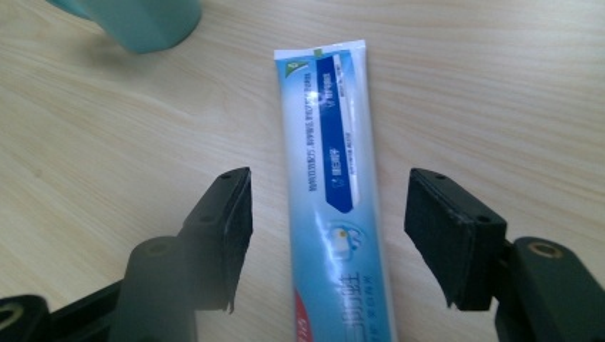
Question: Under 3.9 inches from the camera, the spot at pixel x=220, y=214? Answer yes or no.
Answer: yes

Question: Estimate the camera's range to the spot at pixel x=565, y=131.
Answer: 6.1 inches

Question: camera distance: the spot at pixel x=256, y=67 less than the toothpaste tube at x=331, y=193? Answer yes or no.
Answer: no

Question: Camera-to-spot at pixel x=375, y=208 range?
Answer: 5.2 inches

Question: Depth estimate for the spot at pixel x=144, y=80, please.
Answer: 8.7 inches

